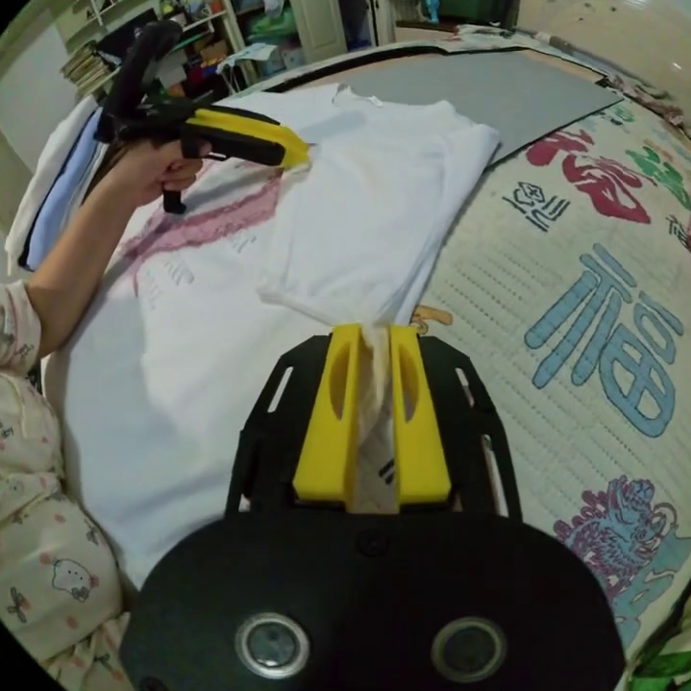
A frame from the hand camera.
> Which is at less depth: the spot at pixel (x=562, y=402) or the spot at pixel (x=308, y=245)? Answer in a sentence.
Of the spot at pixel (x=308, y=245) and the spot at pixel (x=562, y=402), the one nearer the lens is the spot at pixel (x=562, y=402).
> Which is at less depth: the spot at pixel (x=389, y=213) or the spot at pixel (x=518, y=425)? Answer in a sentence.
Of the spot at pixel (x=518, y=425) and the spot at pixel (x=389, y=213), the one nearer the lens is the spot at pixel (x=518, y=425).
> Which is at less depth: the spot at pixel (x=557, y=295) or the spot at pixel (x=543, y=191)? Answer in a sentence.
Of the spot at pixel (x=543, y=191) and the spot at pixel (x=557, y=295), the one nearer the lens is the spot at pixel (x=557, y=295).
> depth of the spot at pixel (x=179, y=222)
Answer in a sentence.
The camera is separated from the spot at pixel (x=179, y=222) by 44.0cm.
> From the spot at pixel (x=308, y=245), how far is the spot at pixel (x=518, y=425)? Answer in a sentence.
Going straight from the spot at pixel (x=308, y=245) to the spot at pixel (x=518, y=425) covers 32.7cm.
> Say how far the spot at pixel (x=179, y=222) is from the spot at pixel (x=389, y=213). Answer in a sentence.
distance from the spot at pixel (x=179, y=222) to the spot at pixel (x=389, y=213) is roughly 40.0cm
